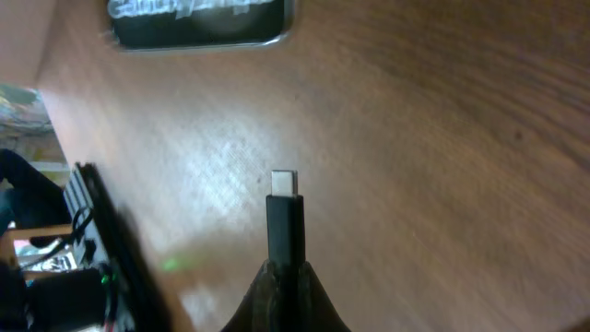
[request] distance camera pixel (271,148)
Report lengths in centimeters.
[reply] Maybe 23.5 cm.
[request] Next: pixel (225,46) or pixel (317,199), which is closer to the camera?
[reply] I'd say pixel (225,46).
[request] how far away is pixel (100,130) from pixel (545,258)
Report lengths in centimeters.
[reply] They're about 49.3 cm apart.
